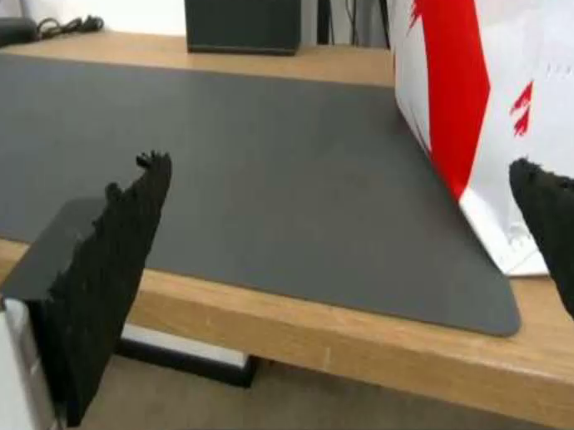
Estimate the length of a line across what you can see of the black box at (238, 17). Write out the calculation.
Real size ~ 20.5 cm
Edge pixels: (185, 17), (299, 17)
Size in the image = 299 - 185 = 114 px
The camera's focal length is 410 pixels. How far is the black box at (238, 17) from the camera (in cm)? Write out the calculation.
Depth = focal length * real size / size in the image = 410 * 20.5 / 114 = 73.7 cm
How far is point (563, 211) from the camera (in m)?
0.099
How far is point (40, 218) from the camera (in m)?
0.302
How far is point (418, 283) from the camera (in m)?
0.248
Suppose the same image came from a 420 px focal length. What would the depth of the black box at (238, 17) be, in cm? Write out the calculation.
Depth = focal length * real size / size in the image = 420 * 20.5 / 114 = 75.5 cm
